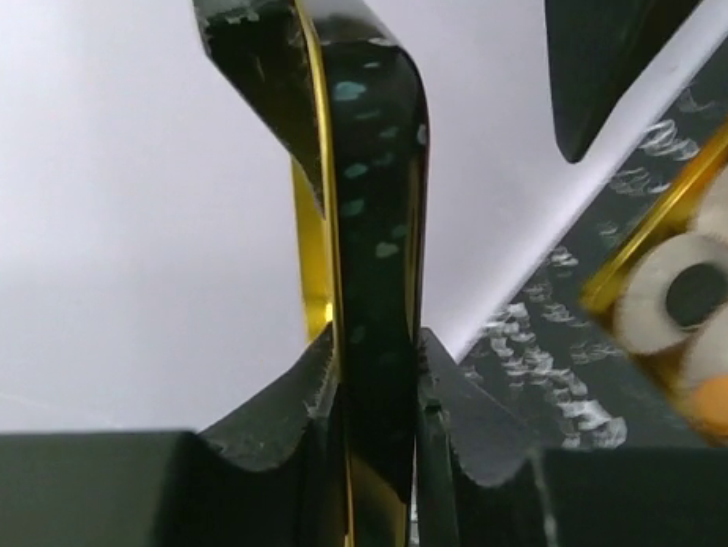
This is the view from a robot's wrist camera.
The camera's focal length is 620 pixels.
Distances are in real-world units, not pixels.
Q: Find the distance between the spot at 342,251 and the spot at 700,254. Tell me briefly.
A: ~36.3 centimetres
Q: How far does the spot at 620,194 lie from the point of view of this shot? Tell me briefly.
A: 52.3 centimetres, roughly.
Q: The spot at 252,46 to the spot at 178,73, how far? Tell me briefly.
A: Close to 40.0 centimetres.
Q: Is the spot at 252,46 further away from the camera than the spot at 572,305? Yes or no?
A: No
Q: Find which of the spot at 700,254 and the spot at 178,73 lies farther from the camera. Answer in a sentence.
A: It would be the spot at 178,73.
